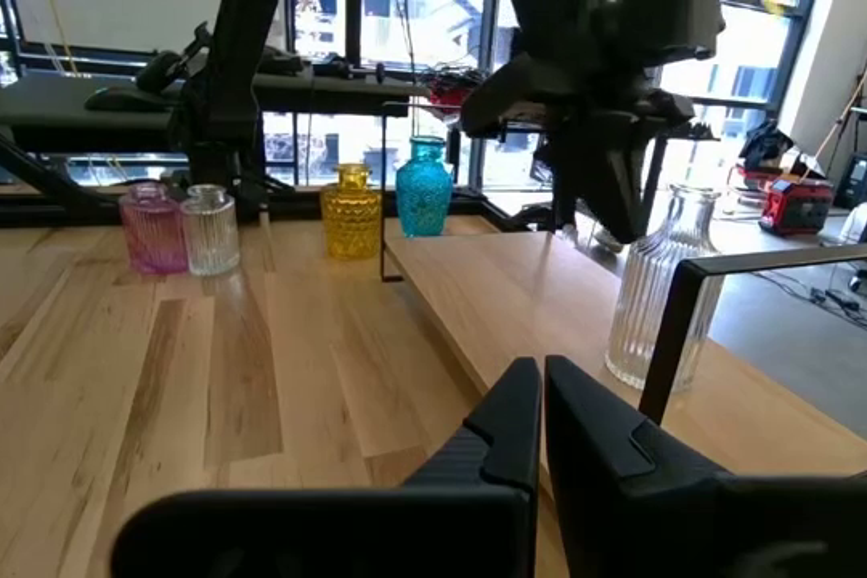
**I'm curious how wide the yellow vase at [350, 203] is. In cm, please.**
Roughly 6.5 centimeters.

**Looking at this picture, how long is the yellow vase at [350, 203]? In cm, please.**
Roughly 11.4 centimeters.

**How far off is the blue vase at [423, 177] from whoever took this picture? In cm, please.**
Roughly 63.5 centimeters.

